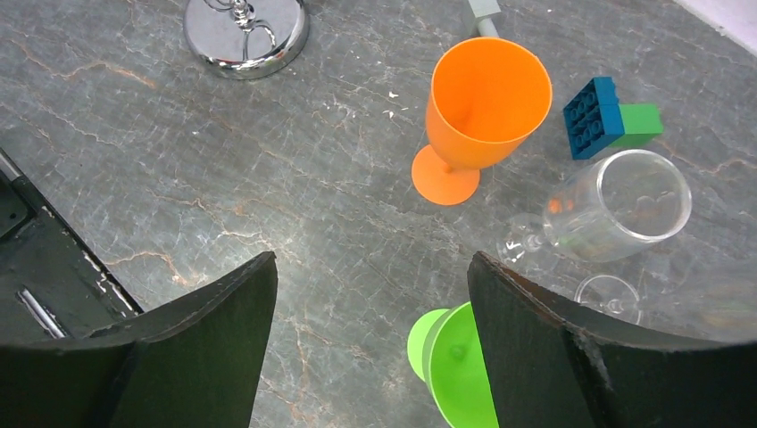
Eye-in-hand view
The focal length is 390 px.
### In a left-right flipped copy of this picture, which side would the blue block at (592,109) be on relative to the orange foot disc, right or left?
left

### Which way would a fan aimed from the blue block at (592,109) at the orange foot disc push the air, right or left as seen by the camera?
left

### Suppose a grasp at the current spot misses the orange goblet. Seen from the camera, which side of the empty grasp is the orange goblet on, right or left?
right

### A scanner reads this picture one horizontal line at a time, beginning with the top line. Which of the blue block at (592,109) or the orange foot disc does it reach first?
the blue block

### Would you disagree or agree that, from the camera's view, the orange goblet is not on the gripper's right?
disagree

